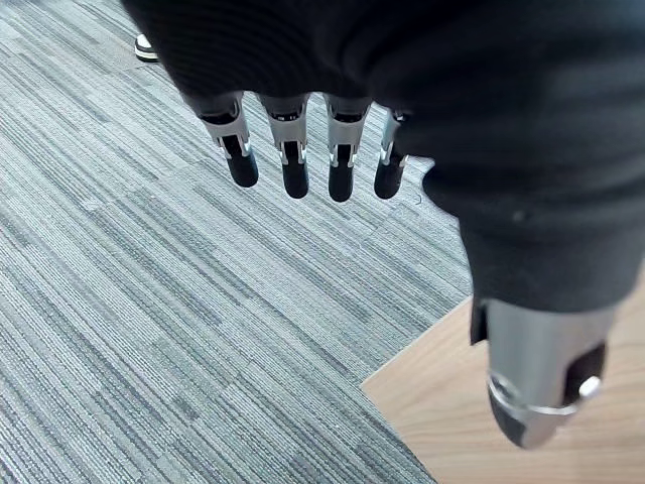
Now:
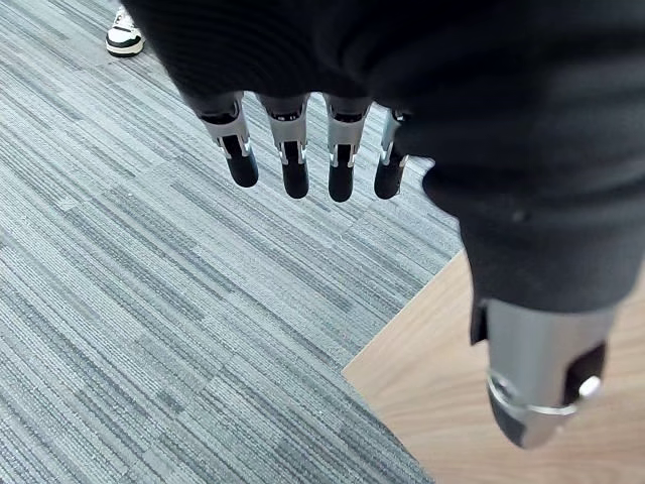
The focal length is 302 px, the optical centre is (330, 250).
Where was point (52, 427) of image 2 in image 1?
[68, 428]
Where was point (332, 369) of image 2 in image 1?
[349, 382]
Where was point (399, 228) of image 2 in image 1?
[419, 238]
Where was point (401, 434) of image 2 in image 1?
[422, 454]
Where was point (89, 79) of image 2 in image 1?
[117, 82]
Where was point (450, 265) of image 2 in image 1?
hidden
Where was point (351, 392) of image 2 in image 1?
[368, 407]
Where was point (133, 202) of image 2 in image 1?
[156, 204]
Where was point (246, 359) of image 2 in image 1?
[262, 367]
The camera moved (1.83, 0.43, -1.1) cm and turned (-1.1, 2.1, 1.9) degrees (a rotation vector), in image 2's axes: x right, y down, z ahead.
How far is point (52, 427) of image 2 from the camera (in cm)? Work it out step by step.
Same point in image 1: (68, 428)
Lens distortion: small
With the camera's turn undone = (68, 428) rotated by (1.1, -2.1, -1.9) degrees = (57, 435)
Disparity in y = 435 - 427 = 8 px, too small to triangulate
Depth ≈ 42.7 cm
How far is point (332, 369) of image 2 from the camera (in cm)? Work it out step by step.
Same point in image 1: (349, 382)
Lens distortion: small
With the camera's turn undone = (349, 382) rotated by (1.1, -2.1, -1.9) degrees = (342, 374)
Disparity in x = 342 - 332 = 10 px
Pixels from centre = 342 - 330 = 12 px
Depth = (focal length × move right - pixels from centre × move ahead) / disparity = (302 × 1.83 - 12 × (-1.1)) / 10 = (552.66 - (-13.2)) / 10 = 565.86 / 10 = 56.6 cm
